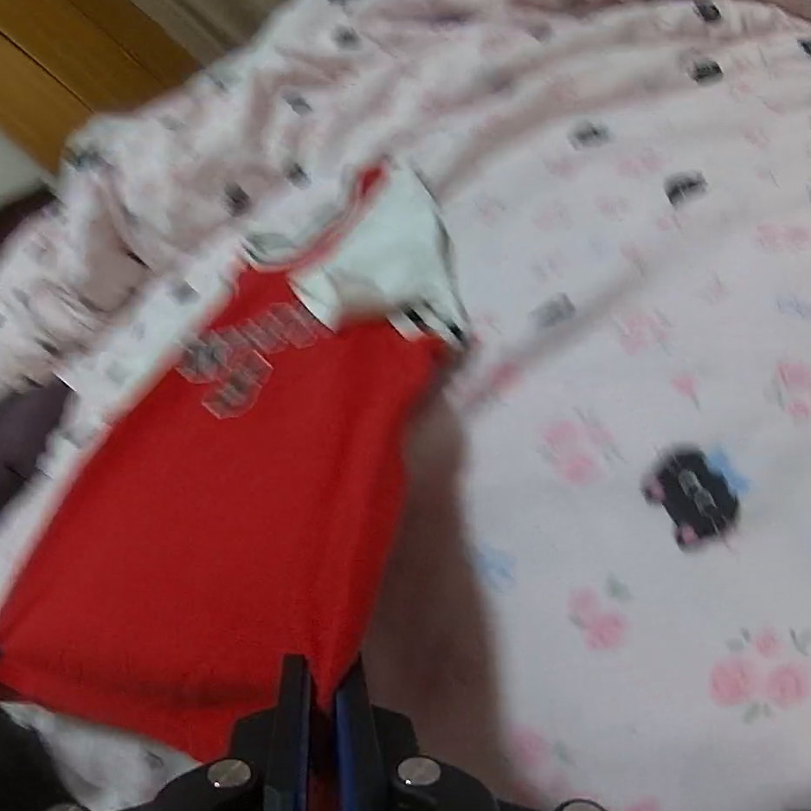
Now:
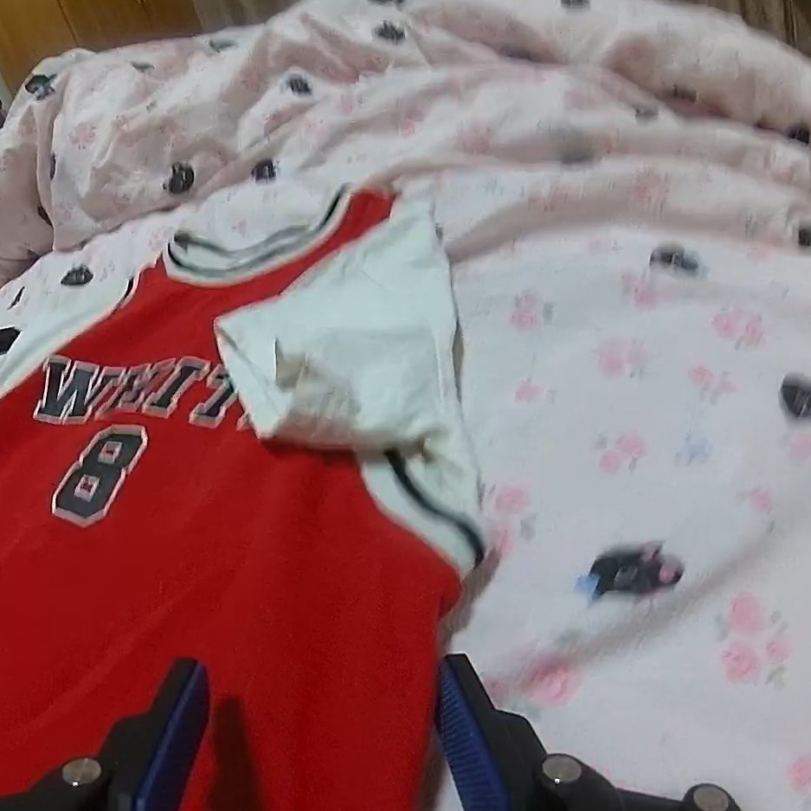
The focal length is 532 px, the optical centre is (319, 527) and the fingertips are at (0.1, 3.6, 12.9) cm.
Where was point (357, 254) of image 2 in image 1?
[372, 214]
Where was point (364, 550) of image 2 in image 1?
[396, 359]
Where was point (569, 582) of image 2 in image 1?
[519, 338]
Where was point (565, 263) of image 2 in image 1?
[513, 168]
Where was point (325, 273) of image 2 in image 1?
[354, 231]
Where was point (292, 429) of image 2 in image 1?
[346, 318]
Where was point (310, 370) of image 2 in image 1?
[346, 283]
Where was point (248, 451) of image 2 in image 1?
[328, 344]
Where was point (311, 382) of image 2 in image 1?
[348, 289]
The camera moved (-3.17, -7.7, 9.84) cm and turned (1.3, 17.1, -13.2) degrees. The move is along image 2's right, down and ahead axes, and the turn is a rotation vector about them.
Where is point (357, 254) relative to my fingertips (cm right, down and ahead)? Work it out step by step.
Same point in image 1: (372, 214)
Lens distortion: too large to triangulate
Depth ≈ 25.1 cm
Right of the camera ≈ 2.0 cm
Down from the camera ≈ -14.2 cm
Offset = (right, down, depth) - fingertips = (2.0, -14.2, 25.1) - (0.1, 3.6, 12.9) = (1.9, -17.8, 12.2) cm
Is that point where the fingertips would close? no
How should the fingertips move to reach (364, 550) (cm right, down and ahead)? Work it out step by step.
Same point in image 1: (396, 359)
Lens distortion: small
Without the rotation = (396, 359) rotated by (-1.3, -17.1, 13.2) degrees = (272, 377)
Parallax in y = 377 - 550 = -173 px
Pixels from centre = 377 - 527 = -150 px
Depth = (focal length · move down - pixels from centre · move ahead) / parallax = (532 · (-7.7) - (-150) · 9.84) / (-173) = (-4096.4 - (-1476)) / (-173) = -2620.4 / (-173) = 15.1 cm
Right of the camera = (x - centre x) · depth / focal length = (364 - 319) · 15.1 / 532 = 1.3 cm
Down from the camera = (y - centre y) · depth / focal length = (550 - 527) · 15.1 / 532 = 0.7 cm
Offset = (right, down, depth) - fingertips = (1.3, 0.7, 15.1) - (0.1, 3.6, 12.9) = (1.2, -2.9, 2.2) cm
Is that point where the fingertips would close? no
